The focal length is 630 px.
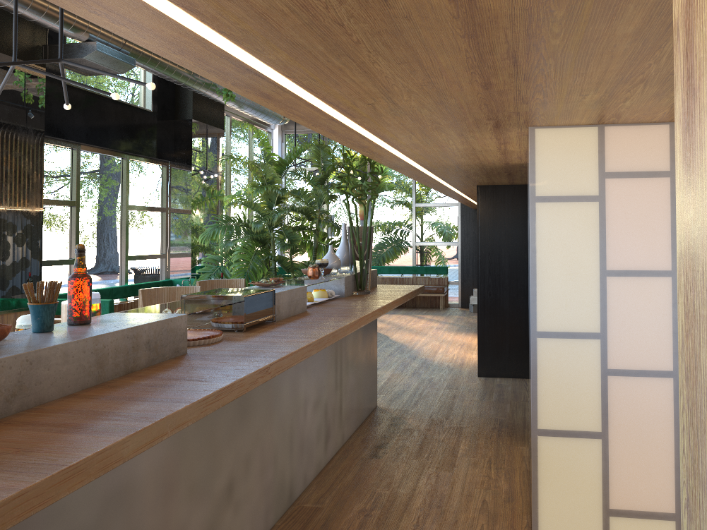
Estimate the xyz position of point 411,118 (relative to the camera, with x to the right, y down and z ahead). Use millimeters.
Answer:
(258, -657, 2770)

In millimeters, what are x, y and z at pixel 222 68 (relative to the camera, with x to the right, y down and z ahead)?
(-411, -616, 1970)

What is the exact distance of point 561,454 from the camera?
2.97 metres

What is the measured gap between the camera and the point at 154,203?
960 cm

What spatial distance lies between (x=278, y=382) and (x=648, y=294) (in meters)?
1.93

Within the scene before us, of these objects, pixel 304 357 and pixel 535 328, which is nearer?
pixel 304 357

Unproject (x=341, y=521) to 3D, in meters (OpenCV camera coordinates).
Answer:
(-0.05, 1.34, 3.43)

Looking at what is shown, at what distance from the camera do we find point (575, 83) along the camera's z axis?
6.78 ft

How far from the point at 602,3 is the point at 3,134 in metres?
6.42

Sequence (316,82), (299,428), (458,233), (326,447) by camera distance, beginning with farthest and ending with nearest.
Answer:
(458,233), (326,447), (299,428), (316,82)

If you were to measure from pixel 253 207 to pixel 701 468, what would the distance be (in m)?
9.49

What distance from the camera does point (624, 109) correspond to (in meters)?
2.49

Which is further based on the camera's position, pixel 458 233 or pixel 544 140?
pixel 458 233

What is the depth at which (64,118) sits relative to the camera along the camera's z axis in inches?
297

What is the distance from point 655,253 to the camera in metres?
2.81

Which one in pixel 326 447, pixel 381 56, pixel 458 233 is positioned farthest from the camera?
pixel 458 233

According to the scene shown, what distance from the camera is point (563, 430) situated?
9.73 feet

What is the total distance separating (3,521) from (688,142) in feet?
4.10

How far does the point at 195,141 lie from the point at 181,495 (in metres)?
7.99

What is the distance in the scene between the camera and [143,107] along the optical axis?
913 cm

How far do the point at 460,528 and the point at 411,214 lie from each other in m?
10.2

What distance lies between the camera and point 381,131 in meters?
3.13

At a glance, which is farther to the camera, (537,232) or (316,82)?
(537,232)
